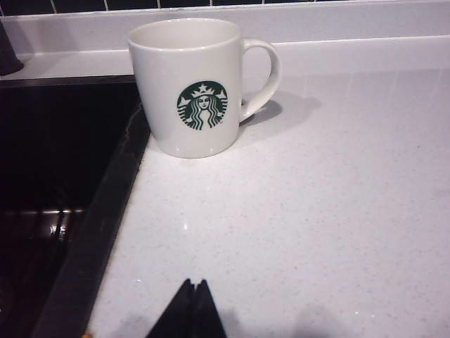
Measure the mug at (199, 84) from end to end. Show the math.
Physical size ≈ 12.2 cm
Opposite edges: (141, 99), (279, 64)
Apparent size = √((279 - 141)² + (99 - 64)²) = 142 px
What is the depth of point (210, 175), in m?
0.251
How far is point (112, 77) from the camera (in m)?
0.400
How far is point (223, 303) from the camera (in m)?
0.168
